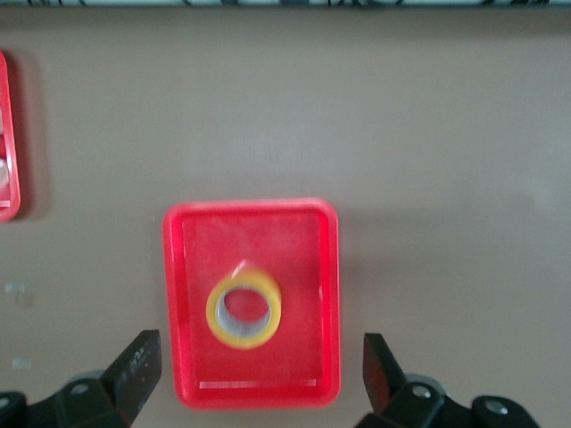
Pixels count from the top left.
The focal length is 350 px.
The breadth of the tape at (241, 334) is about 110 millimeters.
